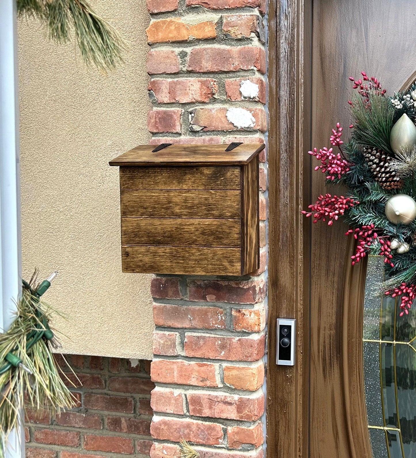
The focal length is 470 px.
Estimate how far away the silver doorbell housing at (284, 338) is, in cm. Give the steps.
Endpoints: (286, 318), (285, 365)
True size ≈ 13.4 cm
Size in the image = √((286 - 285)² + (365 - 318)²) = 47 px
Depth = focal length · true size / size in the image = 470 · 13.4 / 47 = 134.0 cm
